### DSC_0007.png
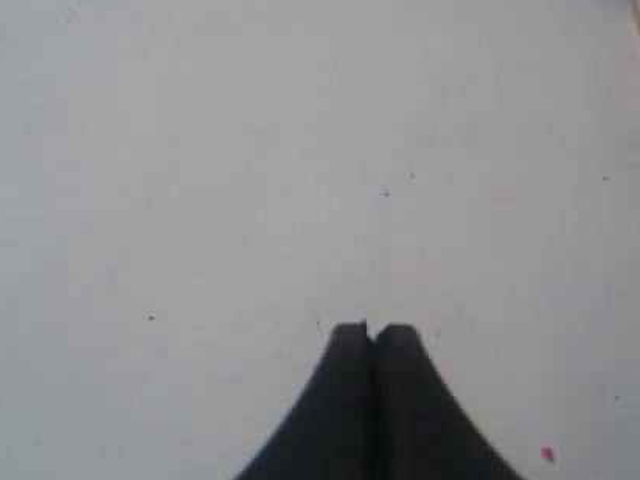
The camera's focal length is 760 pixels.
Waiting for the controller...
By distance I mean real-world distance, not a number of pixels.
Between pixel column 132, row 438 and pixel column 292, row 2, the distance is 274 mm.
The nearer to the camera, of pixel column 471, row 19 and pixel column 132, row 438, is pixel column 132, row 438.
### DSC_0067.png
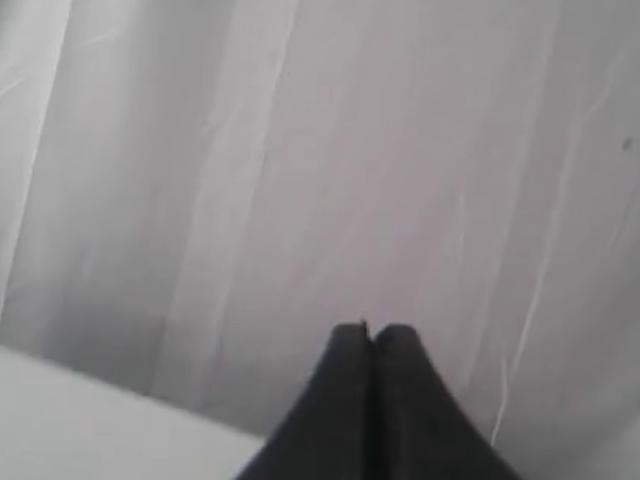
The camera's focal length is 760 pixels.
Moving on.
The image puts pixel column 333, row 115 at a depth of 793 mm.
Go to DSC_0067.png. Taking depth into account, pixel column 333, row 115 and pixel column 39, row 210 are 345 mm apart.
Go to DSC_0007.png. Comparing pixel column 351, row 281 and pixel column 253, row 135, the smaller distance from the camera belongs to pixel column 351, row 281.
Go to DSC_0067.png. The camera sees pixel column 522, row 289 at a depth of 786 mm.
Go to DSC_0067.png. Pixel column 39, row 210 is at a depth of 869 mm.
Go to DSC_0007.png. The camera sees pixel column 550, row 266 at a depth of 298 mm.
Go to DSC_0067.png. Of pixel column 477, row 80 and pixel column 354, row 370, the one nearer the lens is pixel column 354, row 370.
